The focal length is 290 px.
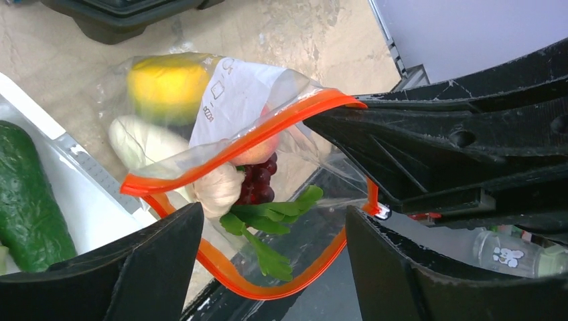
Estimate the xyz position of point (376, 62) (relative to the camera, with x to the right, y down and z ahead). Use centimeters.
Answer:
(16.5, -18.6, 53.8)

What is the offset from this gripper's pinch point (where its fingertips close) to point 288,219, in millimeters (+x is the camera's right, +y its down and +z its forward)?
(8, 30, 122)

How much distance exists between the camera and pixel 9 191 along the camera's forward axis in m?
0.228

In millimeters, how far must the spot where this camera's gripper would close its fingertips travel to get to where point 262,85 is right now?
66

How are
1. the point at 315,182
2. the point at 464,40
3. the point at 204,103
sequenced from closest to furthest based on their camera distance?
the point at 204,103 < the point at 315,182 < the point at 464,40

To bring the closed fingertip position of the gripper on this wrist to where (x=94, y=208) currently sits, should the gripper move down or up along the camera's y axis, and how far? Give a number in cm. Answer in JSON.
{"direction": "down", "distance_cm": 2.4}

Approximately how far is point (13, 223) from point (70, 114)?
11.1 centimetres

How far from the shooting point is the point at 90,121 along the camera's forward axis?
0.292m

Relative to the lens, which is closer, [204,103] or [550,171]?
[550,171]

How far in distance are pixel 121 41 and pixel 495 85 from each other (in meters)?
0.331

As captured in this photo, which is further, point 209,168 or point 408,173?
point 408,173

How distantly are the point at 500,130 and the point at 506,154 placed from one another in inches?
0.41

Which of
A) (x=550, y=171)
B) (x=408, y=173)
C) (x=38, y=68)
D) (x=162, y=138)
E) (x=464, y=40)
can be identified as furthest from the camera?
(x=464, y=40)

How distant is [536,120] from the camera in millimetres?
106

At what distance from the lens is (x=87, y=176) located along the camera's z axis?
0.942ft

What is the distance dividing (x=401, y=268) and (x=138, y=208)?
0.752 feet

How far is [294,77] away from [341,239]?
0.439ft

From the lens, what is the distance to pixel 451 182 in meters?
0.144

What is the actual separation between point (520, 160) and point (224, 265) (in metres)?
0.160

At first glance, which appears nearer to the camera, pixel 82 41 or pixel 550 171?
pixel 550 171

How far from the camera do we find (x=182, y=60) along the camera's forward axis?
0.253 meters

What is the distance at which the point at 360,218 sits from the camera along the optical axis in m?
0.120

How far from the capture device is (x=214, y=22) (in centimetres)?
36.4

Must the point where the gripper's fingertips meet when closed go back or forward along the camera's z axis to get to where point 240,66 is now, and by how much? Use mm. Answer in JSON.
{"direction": "forward", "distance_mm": 22}

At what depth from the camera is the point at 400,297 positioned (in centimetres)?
7.6

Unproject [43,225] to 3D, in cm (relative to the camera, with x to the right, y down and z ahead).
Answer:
(-20.7, 5.4, 24.3)

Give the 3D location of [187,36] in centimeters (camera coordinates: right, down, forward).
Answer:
(-12.1, -15.1, 34.5)
